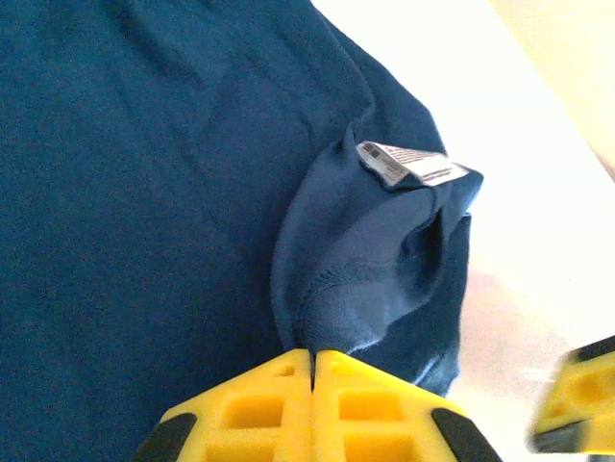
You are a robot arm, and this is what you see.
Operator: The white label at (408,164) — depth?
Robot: Looks like 223 mm.
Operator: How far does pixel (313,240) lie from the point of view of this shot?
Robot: Around 182 mm.
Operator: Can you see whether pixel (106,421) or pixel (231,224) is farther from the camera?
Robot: Pixel (231,224), it's more distant.
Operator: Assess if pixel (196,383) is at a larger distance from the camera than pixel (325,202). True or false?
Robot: false
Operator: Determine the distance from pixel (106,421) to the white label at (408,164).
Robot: Roughly 195 mm in a straight line.
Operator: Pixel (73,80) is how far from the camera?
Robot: Maybe 175 mm.
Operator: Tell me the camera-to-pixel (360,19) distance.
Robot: Its depth is about 303 mm.
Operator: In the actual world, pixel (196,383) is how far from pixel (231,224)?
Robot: 76 mm
